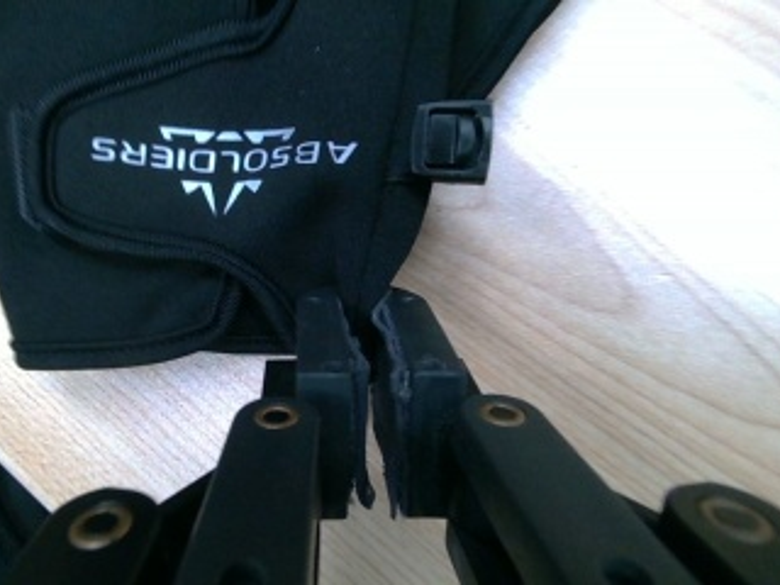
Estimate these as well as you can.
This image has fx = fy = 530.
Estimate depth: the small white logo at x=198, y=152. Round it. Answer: 8 centimetres.
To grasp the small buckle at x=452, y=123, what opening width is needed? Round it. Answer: 1 centimetre.
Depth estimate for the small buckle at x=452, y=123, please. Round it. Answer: 8 centimetres.
